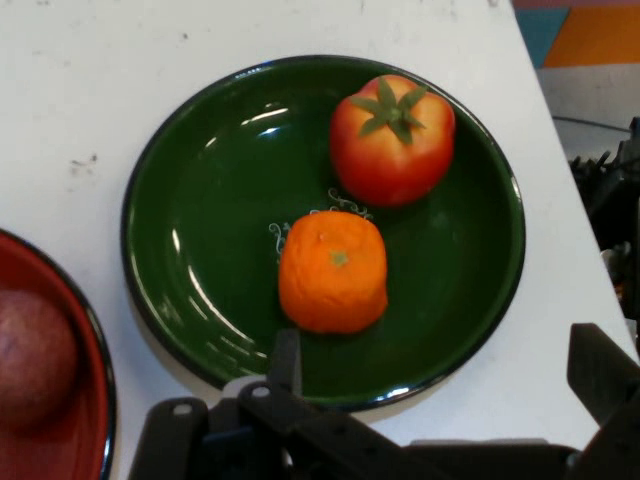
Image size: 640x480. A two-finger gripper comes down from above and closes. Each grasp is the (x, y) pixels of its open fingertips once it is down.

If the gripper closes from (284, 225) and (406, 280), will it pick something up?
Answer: Yes

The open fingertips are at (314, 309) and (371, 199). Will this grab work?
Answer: No

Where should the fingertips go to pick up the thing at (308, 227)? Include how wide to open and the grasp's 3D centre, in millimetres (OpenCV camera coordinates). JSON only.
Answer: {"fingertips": [[261, 276], [406, 285]], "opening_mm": 80, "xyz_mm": [7, 23, 332]}

